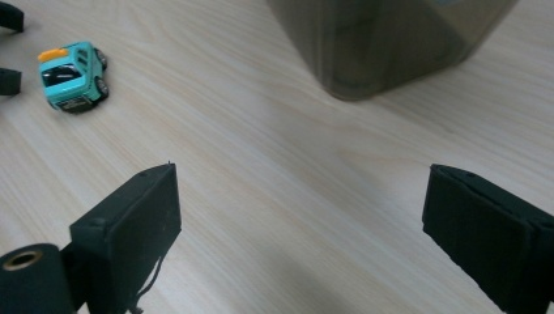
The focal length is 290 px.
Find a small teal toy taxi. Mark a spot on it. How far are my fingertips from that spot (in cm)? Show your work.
Where the fingertips would meet: at (299, 173), depth ~ 11.2 cm
Small teal toy taxi: at (73, 64), depth ~ 21.0 cm
Forward = object depth - fingertip depth = 21.0 - 11.2 = 9.8 cm
Right of the fingertips ~ -16.0 cm
Down from the fingertips ~ -7.5 cm
Distance = sqrt(forward**2 + right**2 + down**2) = sqrt(9.8**2 + (-16.0)**2 + (-7.5)**2) = 20.2 cm
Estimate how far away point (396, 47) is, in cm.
17.4
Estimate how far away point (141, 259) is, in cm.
7.1
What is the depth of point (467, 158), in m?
0.179
